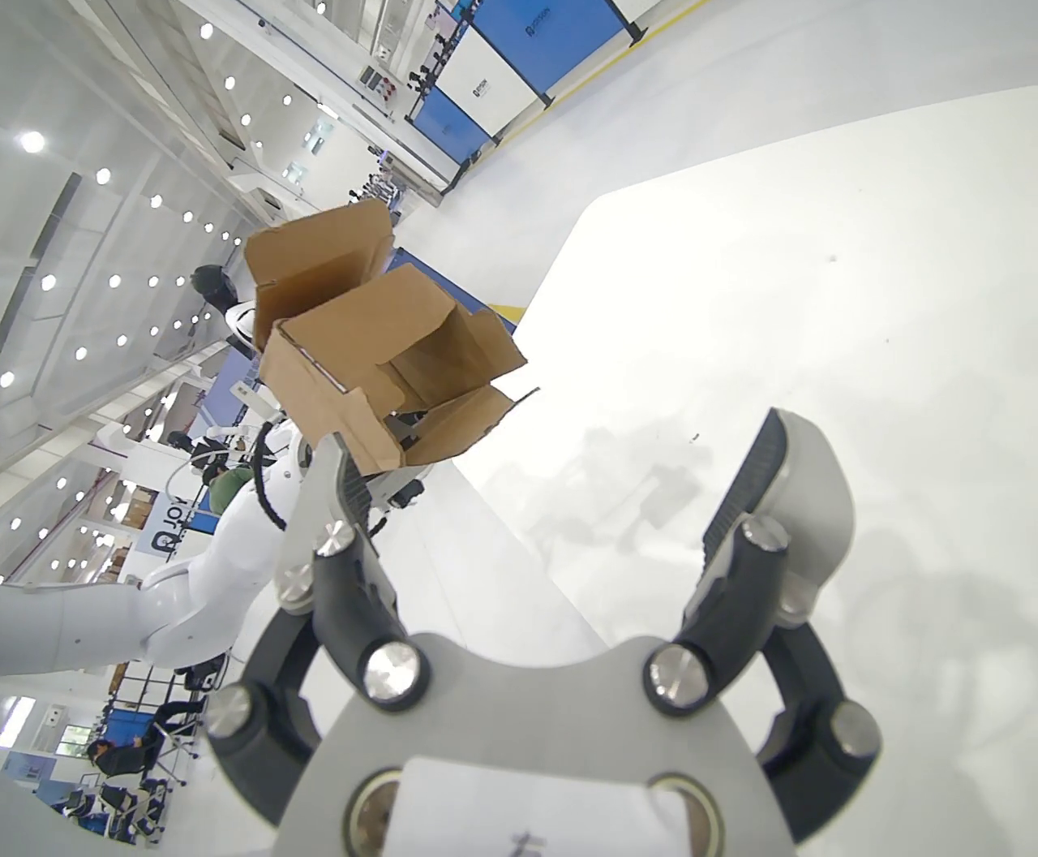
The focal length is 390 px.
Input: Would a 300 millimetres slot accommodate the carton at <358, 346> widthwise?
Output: Yep.
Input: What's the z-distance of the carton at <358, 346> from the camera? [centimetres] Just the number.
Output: 16.7
